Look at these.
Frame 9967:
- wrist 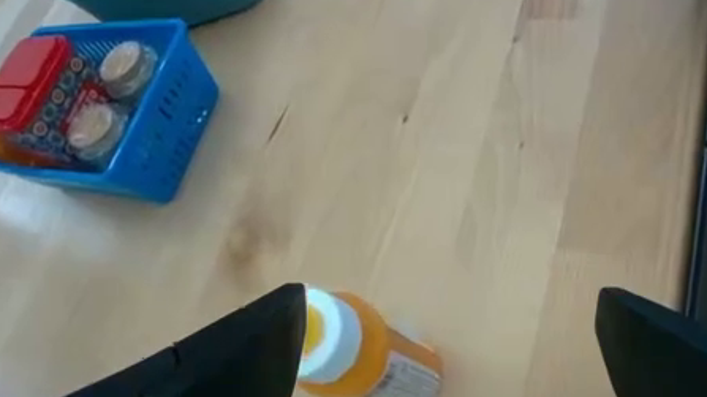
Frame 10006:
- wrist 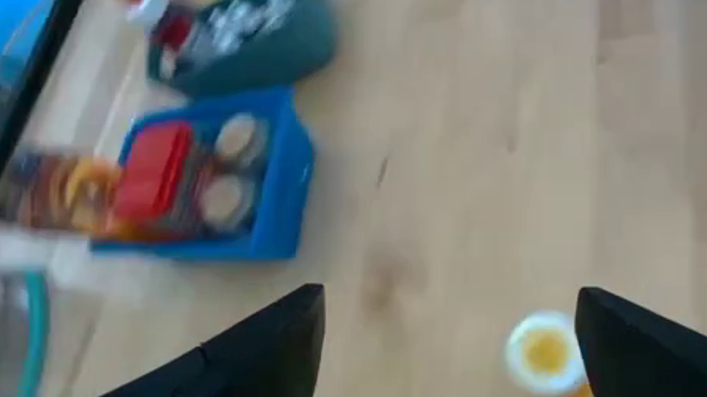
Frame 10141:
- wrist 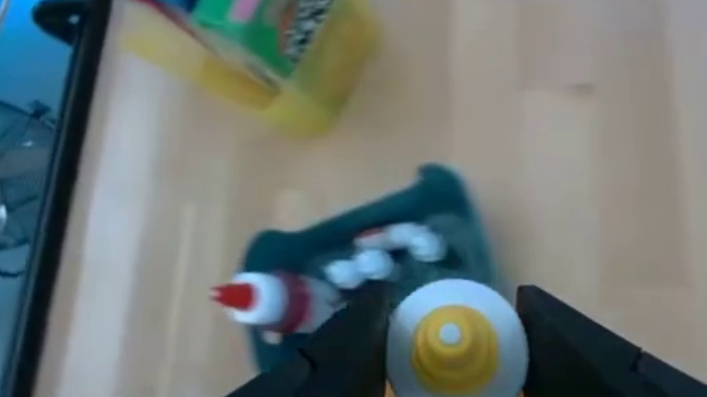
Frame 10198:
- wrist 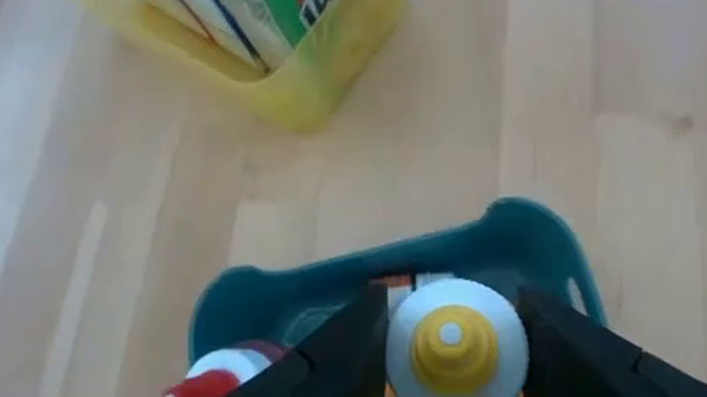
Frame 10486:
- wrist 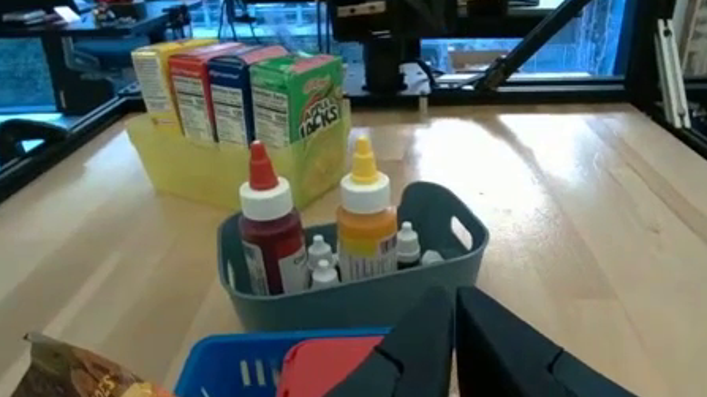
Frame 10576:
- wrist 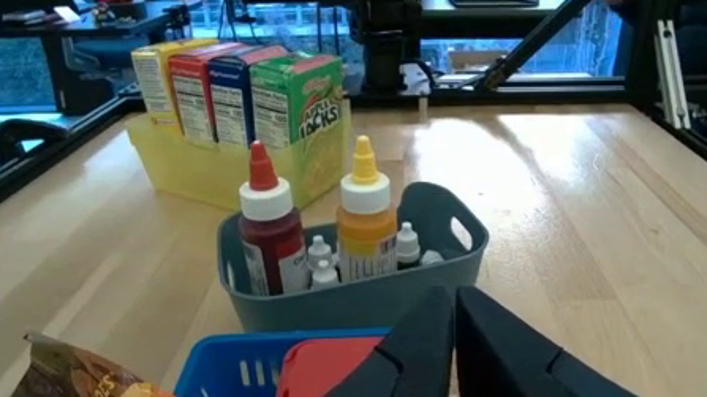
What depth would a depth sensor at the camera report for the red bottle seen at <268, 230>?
About 28.3 centimeters.
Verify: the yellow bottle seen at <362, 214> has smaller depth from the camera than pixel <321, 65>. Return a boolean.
True
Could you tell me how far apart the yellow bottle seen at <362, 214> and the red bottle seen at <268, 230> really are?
About 5.2 centimeters.
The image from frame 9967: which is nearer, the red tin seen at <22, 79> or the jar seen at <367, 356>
The jar.
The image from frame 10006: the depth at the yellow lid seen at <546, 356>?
About 16.2 centimeters.
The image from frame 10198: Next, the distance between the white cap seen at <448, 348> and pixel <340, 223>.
About 18.9 centimeters.
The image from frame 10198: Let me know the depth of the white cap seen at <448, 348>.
About 8.4 centimeters.
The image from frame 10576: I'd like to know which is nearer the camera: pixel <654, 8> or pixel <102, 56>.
Pixel <654, 8>.
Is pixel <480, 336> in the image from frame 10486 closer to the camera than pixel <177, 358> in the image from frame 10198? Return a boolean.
True
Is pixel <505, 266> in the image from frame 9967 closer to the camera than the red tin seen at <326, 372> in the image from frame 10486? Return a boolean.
False
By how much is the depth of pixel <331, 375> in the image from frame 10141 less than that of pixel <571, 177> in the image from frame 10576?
43.0 centimeters.
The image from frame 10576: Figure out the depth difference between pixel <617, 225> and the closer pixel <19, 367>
About 9.7 centimeters.
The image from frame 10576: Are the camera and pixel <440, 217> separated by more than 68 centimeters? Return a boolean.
False
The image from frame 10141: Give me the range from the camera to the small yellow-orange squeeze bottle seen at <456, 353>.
About 8.3 centimeters.
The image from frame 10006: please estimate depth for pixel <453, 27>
About 37.3 centimeters.
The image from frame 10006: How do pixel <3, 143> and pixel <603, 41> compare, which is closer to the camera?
Pixel <603, 41>.
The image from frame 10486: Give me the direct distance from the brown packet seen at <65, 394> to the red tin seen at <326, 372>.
About 7.9 centimeters.
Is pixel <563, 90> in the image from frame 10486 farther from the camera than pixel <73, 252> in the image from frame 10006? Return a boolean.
True
